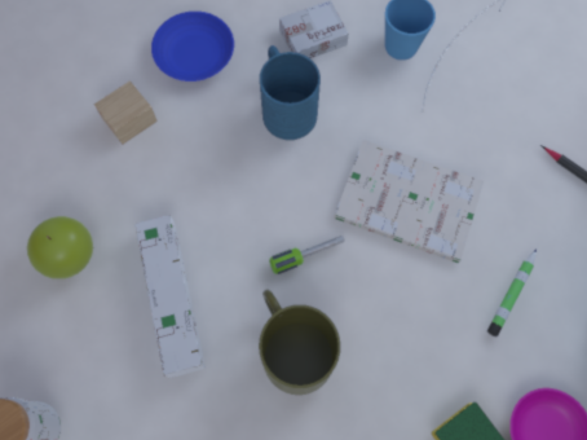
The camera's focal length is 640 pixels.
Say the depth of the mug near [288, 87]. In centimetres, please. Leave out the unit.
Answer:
90.2
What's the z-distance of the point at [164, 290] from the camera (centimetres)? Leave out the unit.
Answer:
78.5
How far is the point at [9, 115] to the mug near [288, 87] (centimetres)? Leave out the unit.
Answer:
40.0
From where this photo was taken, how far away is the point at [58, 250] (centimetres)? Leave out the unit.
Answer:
76.7
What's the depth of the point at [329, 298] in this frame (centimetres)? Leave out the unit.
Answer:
82.2
